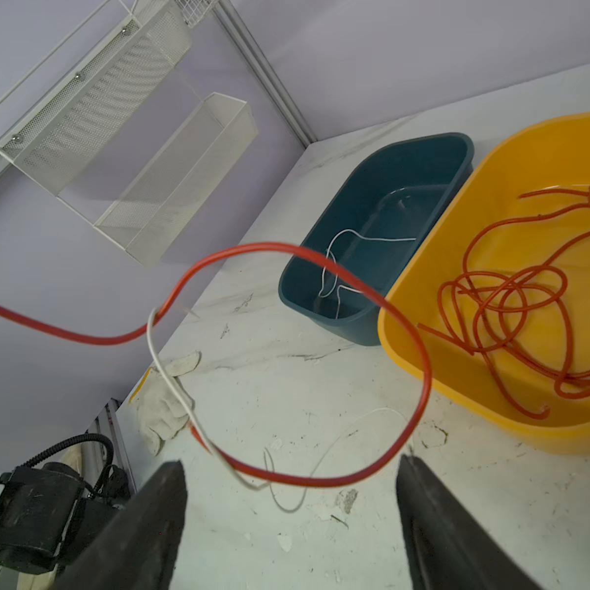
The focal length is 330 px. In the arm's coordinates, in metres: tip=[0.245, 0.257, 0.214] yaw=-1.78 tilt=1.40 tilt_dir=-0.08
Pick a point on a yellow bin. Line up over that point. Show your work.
Yellow bin: pixel (587, 435)
Where the gripper would land: below the image
Gap right in the image ≈ 0.083 m
Gap up in the image ≈ 0.038 m
Image right, in the arm's axes = (cos(yaw), sin(yaw)) = (cos(-1.78), sin(-1.78)) = (-0.208, -0.978)
Image up, in the arm's axes = (-sin(yaw), cos(yaw)) = (0.978, -0.208)
Move = gap right × image right + gap up × image up = 0.083 × (-0.208, -0.978) + 0.038 × (0.978, -0.208) = (0.020, -0.089) m
Goal = tip + move = (0.245, 0.257) + (0.020, -0.089) = (0.265, 0.168) m
Distance to move = √(0.020² + (-0.089)²) = 0.091 m
Already lined up (within 0.02 m)? 0.091 ≥ 0.02, so no
